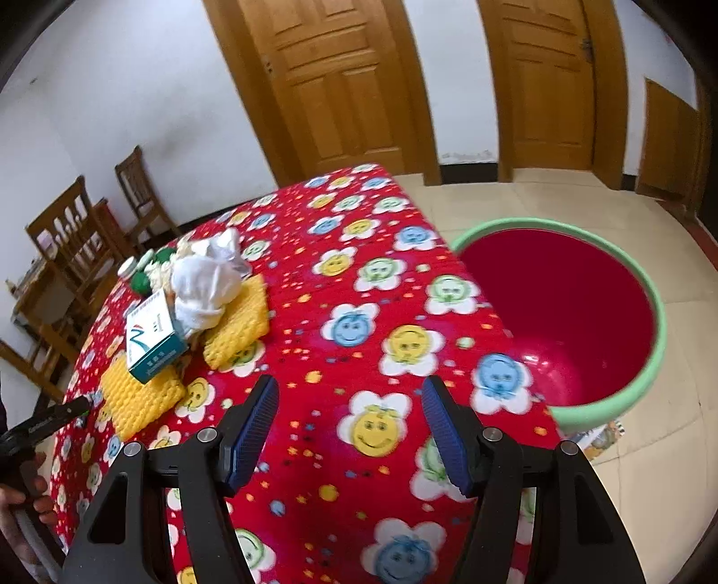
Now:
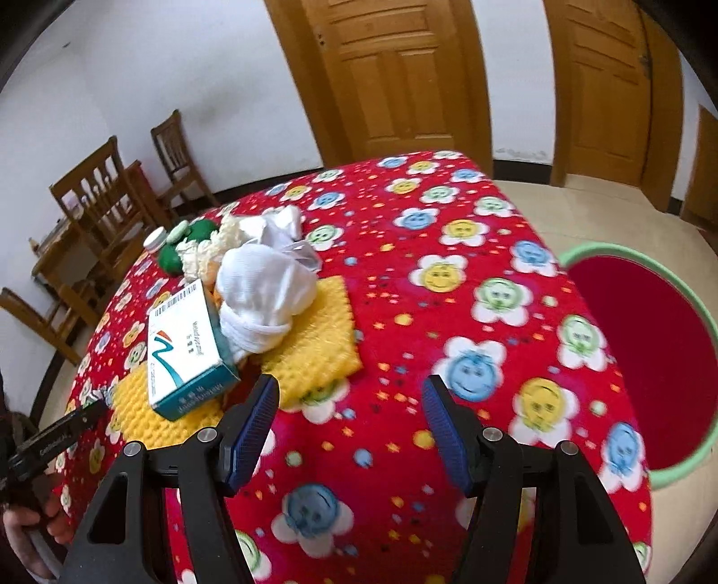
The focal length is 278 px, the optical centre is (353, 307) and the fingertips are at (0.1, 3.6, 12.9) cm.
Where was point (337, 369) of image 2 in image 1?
[250, 332]
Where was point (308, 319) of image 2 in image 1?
[237, 306]
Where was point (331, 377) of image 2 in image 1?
[248, 340]
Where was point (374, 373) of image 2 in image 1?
[281, 337]
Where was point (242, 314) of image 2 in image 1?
[188, 302]
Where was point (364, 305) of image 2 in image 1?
[278, 293]
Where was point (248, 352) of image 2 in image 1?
[194, 330]
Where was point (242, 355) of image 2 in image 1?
[191, 332]
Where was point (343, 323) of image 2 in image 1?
[258, 304]
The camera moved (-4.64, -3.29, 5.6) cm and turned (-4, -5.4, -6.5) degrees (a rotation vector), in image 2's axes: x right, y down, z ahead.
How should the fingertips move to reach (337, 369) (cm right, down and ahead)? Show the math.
Same point in image 1: (250, 332)
Lens distortion: small
Without the rotation = (250, 332) rotated by (4, 5.4, 6.5) degrees = (278, 302)
Parallax in y = 302 - 369 = -67 px
Pixels from centre = 302 - 307 = -5 px
Depth = (focal length × move down - pixels from centre × move ahead) / parallax = (278 × (-3.29) - (-5) × 5.6) / (-67) = (-914.62 - (-28)) / (-67) = -886.62 / (-67) = 13.2 cm
Right of the camera = (x - centre x) × depth / focal length = (337 - 353) × 13.2 / 278 = -0.8 cm
Down from the camera = (y - centre y) × depth / focal length = (369 - 307) × 13.2 / 278 = 2.9 cm
From the fingertips = (right, down, depth) - fingertips = (-0.8, 2.9, 13.2) - (0.1, 3.6, 12.9) = (-0.9, -0.7, 0.3) cm
Would the fingertips close on that exact spot? yes
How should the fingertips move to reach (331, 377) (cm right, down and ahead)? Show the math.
Same point in image 1: (248, 340)
Lens distortion: small
Without the rotation = (248, 340) rotated by (4, 5.4, 6.5) degrees = (275, 310)
Parallax in y = 310 - 377 = -67 px
Pixels from centre = 310 - 307 = 3 px
Depth = (focal length × move down - pixels from centre × move ahead) / parallax = (278 × (-3.29) - 3 × 5.6) / (-67) = (-914.62 - 16.8) / (-67) = -931.42 / (-67) = 13.9 cm
Right of the camera = (x - centre x) × depth / focal length = (331 - 353) × 13.9 / 278 = -1.1 cm
Down from the camera = (y - centre y) × depth / focal length = (377 - 307) × 13.9 / 278 = 3.5 cm
From the fingertips = (right, down, depth) - fingertips = (-1.1, 3.5, 13.9) - (0.1, 3.6, 12.9) = (-1.2, -0.1, 1.0) cm
Would the fingertips close on that exact spot? maybe
